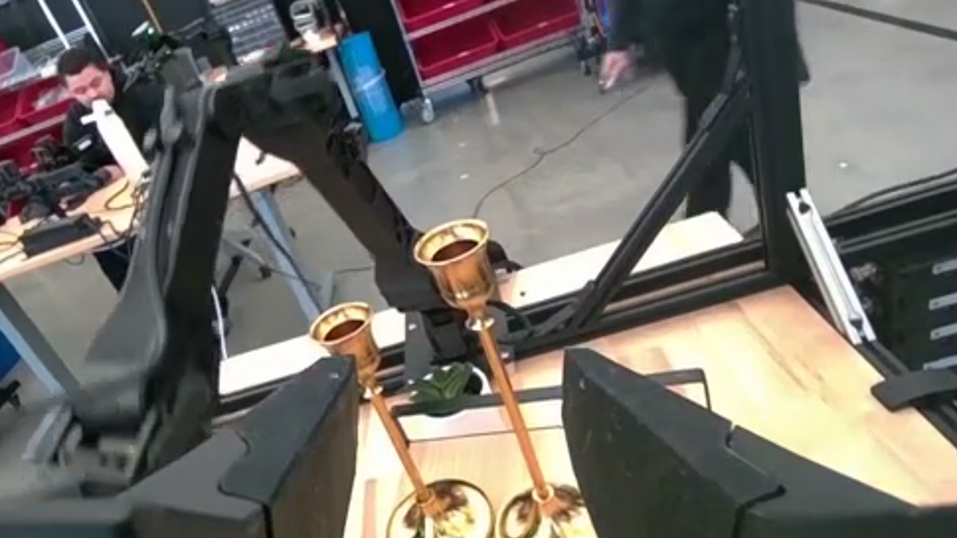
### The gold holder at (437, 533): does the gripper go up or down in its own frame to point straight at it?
down

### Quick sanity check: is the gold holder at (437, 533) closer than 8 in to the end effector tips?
no

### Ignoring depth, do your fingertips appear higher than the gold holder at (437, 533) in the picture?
yes

